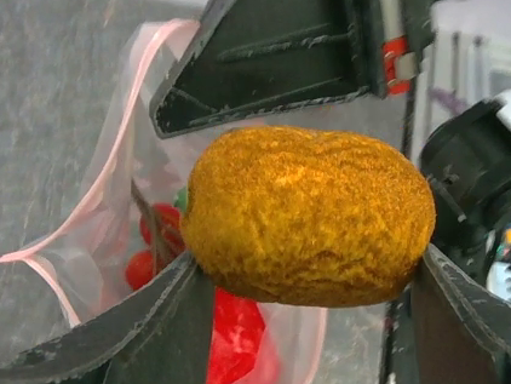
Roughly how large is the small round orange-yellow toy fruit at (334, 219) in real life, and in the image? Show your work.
Physical size ≈ 5.7 cm
Opposite edges: (188, 206), (432, 228)
Size in pixels = sqrt((432 - 188)^2 + (228 - 206)^2) = 245 px
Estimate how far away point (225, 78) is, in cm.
19.4
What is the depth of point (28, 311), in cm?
42.7
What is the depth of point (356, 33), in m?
0.187
